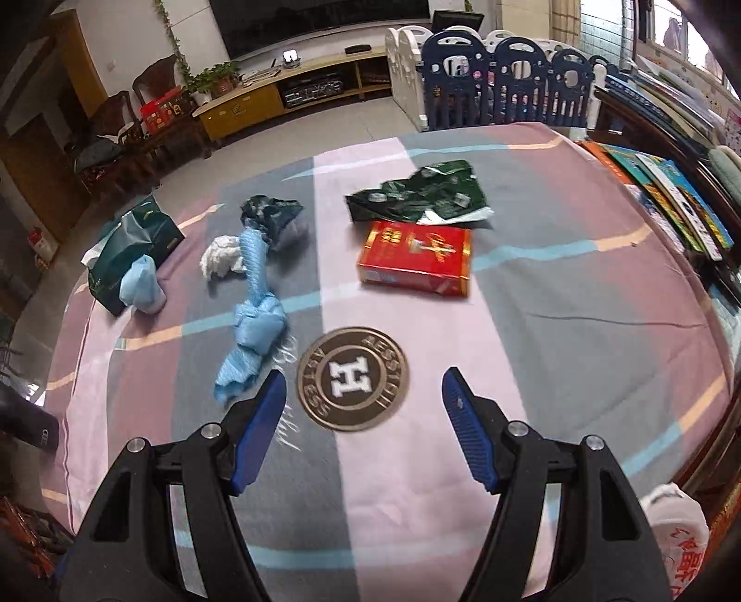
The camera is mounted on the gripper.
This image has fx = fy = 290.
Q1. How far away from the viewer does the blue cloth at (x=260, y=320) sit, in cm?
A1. 20.3 cm

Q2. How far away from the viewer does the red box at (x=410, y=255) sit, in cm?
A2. 22.3 cm

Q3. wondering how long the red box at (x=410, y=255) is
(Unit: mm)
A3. 87 mm

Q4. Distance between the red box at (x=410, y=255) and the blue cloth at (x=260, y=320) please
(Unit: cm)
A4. 12.6 cm

